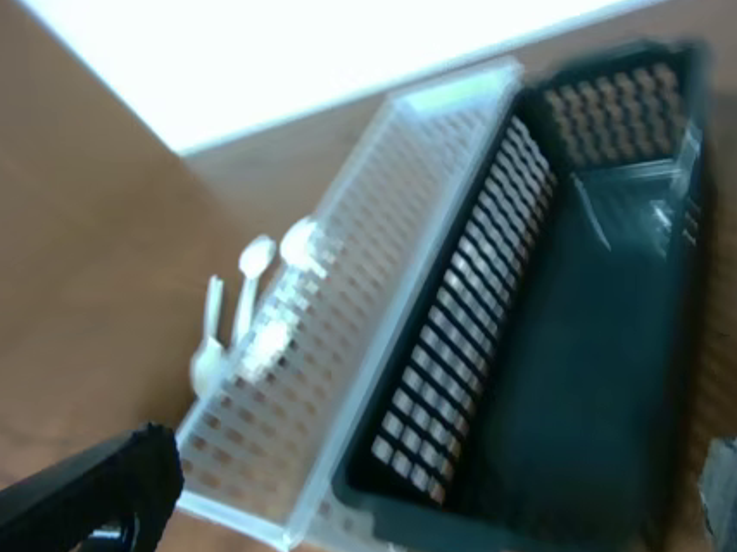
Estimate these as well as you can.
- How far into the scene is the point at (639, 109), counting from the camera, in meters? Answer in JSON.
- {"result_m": 0.330}
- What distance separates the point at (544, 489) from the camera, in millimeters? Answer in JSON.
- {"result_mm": 261}
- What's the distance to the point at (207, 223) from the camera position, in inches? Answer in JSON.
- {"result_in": 30.3}
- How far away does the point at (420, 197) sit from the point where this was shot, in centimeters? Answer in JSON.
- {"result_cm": 46.6}
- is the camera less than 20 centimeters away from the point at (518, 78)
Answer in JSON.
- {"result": false}
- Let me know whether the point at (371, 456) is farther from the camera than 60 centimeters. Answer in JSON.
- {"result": false}
